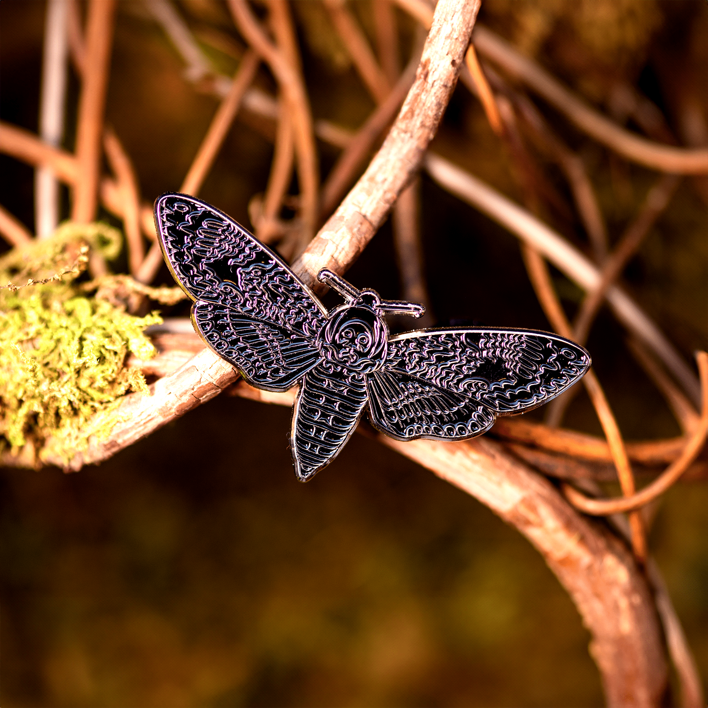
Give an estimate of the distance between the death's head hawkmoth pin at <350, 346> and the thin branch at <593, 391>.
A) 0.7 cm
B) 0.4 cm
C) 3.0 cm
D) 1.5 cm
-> C
